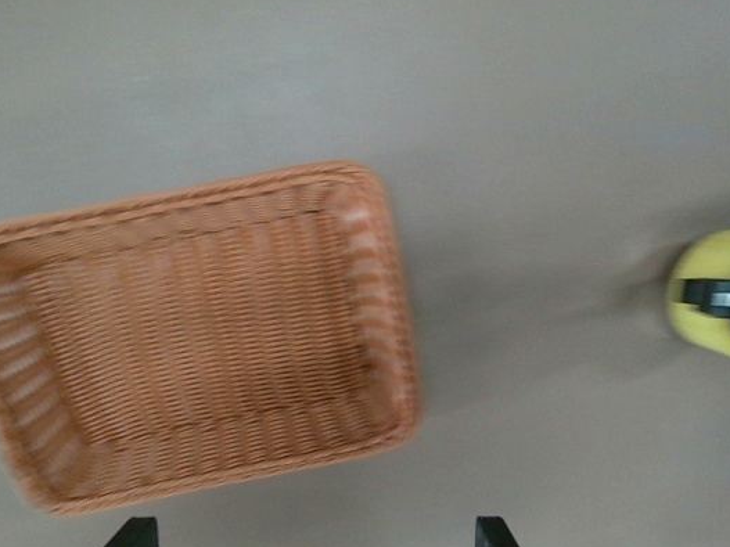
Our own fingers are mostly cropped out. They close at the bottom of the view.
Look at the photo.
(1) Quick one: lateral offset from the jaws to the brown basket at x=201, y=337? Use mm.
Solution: left 125
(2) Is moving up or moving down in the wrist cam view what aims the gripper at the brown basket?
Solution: up
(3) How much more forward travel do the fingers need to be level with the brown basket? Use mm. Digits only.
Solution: 318
